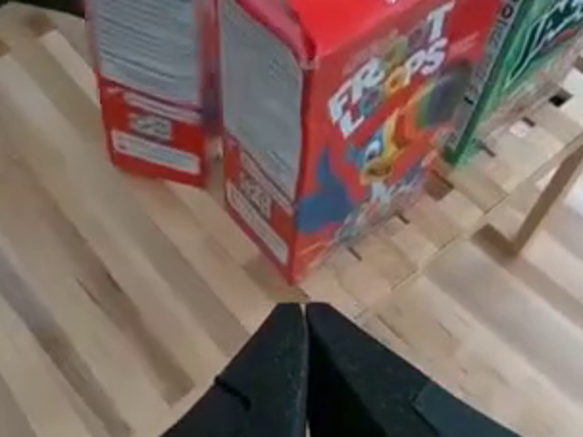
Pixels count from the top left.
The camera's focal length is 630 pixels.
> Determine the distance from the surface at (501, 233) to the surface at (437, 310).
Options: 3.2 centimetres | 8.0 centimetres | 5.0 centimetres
8.0 centimetres
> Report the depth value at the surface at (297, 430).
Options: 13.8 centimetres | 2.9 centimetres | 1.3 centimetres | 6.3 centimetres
6.3 centimetres
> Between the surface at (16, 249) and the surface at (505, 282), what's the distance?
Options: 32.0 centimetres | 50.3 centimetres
32.0 centimetres
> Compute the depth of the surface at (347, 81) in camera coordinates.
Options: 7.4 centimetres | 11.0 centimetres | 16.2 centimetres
16.2 centimetres
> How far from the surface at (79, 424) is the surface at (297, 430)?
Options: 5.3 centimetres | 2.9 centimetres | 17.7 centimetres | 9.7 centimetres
17.7 centimetres
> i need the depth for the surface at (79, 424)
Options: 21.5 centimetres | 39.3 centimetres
21.5 centimetres
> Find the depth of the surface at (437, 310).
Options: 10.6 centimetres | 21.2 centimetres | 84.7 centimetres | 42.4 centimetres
42.4 centimetres
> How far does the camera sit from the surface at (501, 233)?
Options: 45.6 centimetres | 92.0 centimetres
45.6 centimetres
